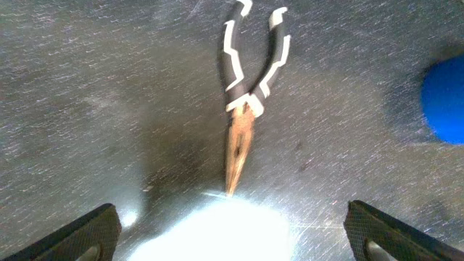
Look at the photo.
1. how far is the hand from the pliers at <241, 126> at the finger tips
10.4 cm.
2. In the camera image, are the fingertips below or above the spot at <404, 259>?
Above.
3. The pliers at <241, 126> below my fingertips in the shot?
No.
